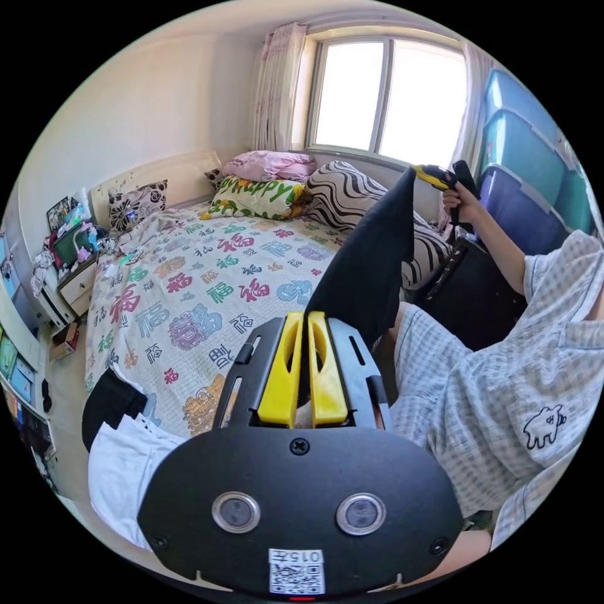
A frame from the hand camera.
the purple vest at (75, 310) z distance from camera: purple vest not found
the patterned bed at (208, 277) range from camera: 0.797 m
